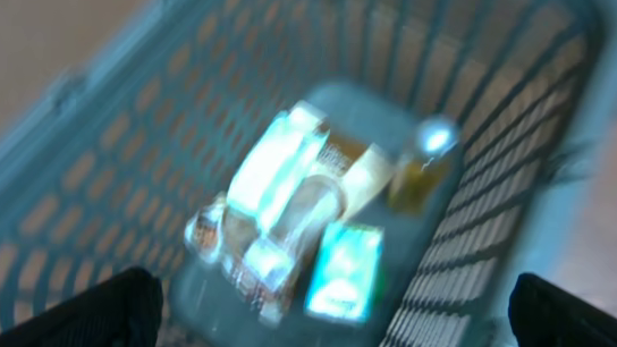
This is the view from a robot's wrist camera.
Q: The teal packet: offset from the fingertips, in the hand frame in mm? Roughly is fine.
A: That's 6 millimeters right, 165 millimeters down and 148 millimeters forward.
